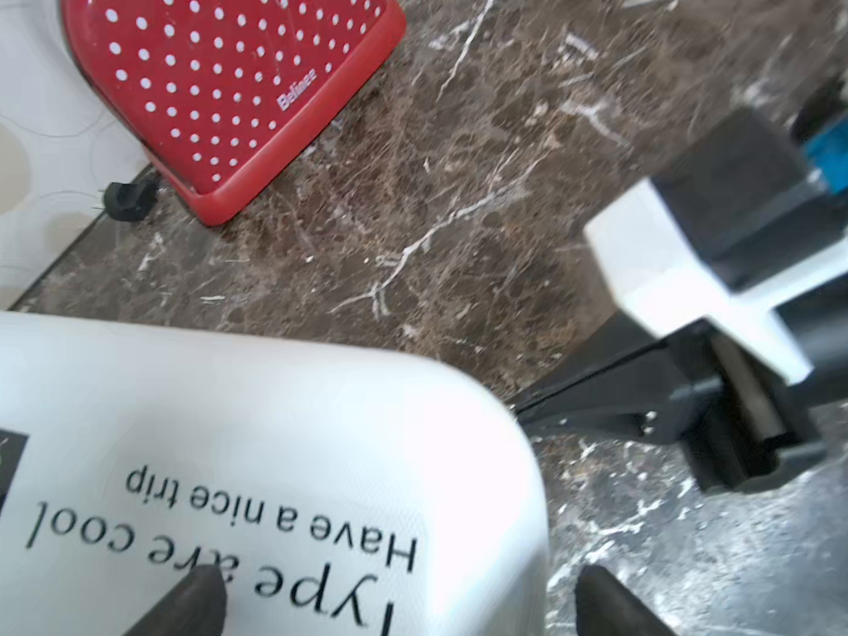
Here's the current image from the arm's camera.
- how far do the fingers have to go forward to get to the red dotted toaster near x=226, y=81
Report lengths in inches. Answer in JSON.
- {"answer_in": 12.6}
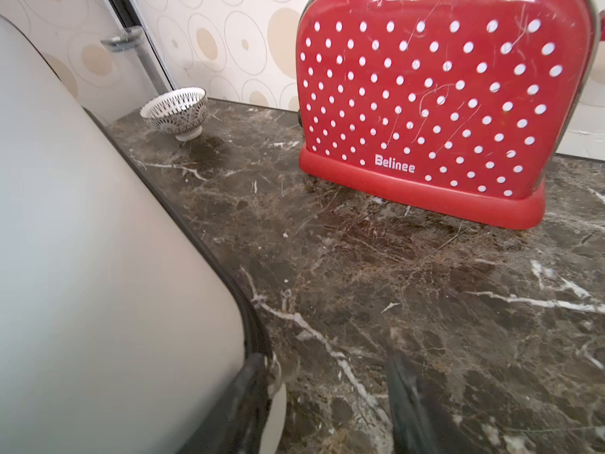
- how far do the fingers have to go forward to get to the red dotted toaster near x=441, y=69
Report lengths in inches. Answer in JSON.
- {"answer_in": 6.8}
